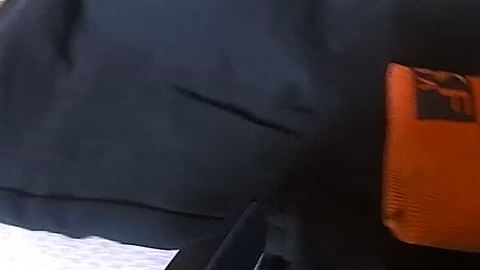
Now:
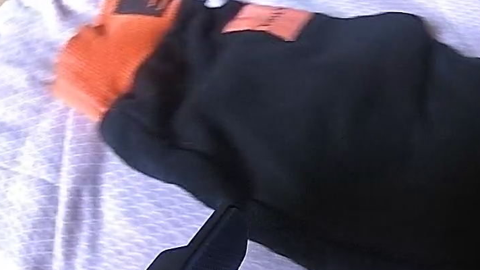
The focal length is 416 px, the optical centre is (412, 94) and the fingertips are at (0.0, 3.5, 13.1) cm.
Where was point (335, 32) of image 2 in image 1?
[8, 10]
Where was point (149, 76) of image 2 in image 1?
out of view
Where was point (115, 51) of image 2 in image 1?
out of view
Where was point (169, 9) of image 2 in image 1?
out of view
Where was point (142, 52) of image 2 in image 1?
out of view
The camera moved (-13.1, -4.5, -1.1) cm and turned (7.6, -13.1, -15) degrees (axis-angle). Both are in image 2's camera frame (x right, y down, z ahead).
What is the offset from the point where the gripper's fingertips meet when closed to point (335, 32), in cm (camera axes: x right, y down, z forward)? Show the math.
In image 1: (8, 10)
Lens distortion: too large to triangulate
Depth ≈ 20.9 cm
Right of the camera ≈ -4.0 cm
Down from the camera ≈ -3.2 cm
Offset = (right, down, depth) - fingertips = (-4.0, -3.2, 20.9) - (0.0, 3.5, 13.1) = (-4.0, -6.7, 7.8) cm
Between the fingers? no
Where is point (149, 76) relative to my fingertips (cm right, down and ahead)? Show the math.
In image 1: out of view, so can't triangulate
Depth ≈ 16.5 cm
Right of the camera ≈ -12.2 cm
Down from the camera ≈ -0.8 cm
Offset = (right, down, depth) - fingertips = (-12.2, -0.8, 16.5) - (0.0, 3.5, 13.1) = (-12.2, -4.3, 3.4) cm
Between the fingers? no
